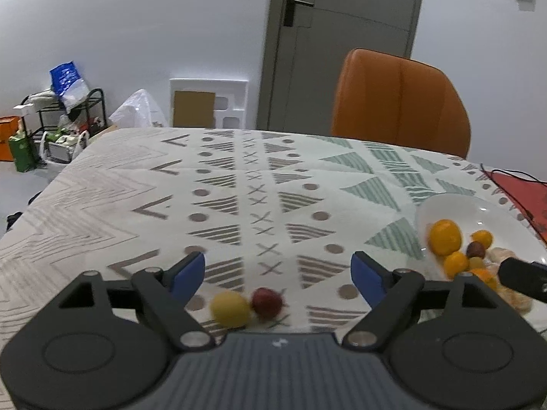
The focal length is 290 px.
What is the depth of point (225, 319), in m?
0.176
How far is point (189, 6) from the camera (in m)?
1.283
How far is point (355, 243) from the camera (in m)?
0.269
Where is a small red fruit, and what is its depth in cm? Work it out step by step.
Pixel: (267, 302)
Opposite edges: (253, 311), (281, 294)
Apparent span = sqrt((281 - 253)^2 + (311 - 294)^2) = 33 px
Actual span: about 2.3 cm
Depth = focal length * actual span / apparent span = 290 * 2.3 / 33 = 20.2 cm
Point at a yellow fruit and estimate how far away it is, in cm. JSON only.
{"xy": [230, 308], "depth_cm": 17.8}
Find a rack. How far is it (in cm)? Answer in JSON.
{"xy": [64, 117], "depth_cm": 135.3}
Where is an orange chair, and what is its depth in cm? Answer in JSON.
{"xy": [399, 105], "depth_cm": 73.7}
